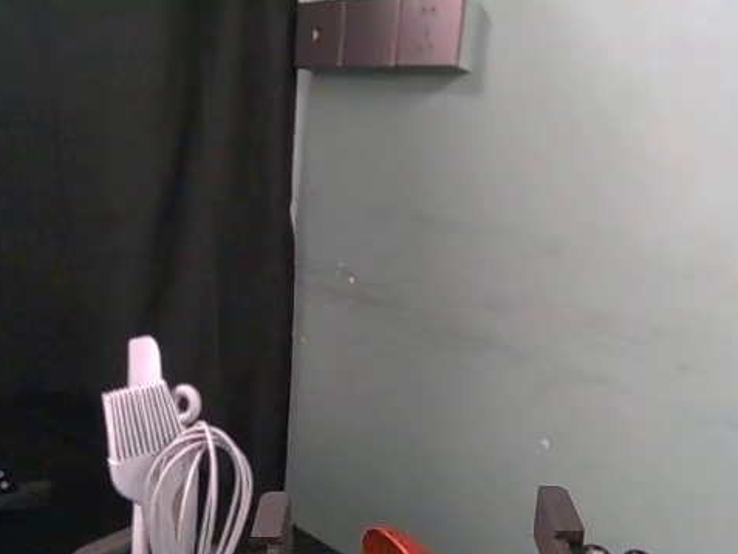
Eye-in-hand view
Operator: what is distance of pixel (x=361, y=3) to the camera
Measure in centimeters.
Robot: 78.1 cm
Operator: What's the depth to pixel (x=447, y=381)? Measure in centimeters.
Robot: 81.3 cm
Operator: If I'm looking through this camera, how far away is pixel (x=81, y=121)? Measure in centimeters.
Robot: 76.2 cm
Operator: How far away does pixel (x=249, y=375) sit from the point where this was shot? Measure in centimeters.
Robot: 95.3 cm
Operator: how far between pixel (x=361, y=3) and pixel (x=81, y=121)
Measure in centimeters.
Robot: 38.3 cm
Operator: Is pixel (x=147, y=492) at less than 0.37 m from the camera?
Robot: yes
